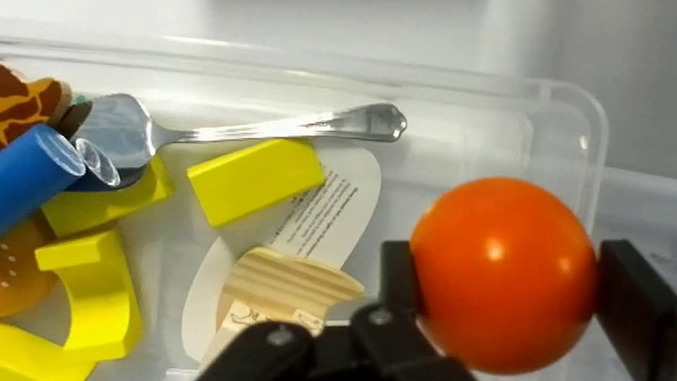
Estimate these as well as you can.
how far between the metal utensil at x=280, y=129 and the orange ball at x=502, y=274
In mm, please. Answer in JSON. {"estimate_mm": 197}
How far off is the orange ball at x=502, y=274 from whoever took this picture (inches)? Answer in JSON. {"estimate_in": 5.7}
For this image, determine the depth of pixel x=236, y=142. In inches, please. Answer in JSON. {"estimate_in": 12.9}
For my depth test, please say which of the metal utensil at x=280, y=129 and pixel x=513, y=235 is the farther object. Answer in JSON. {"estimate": "metal utensil at x=280, y=129"}
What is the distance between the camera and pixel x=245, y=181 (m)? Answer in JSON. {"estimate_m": 0.316}
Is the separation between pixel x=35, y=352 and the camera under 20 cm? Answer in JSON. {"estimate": false}
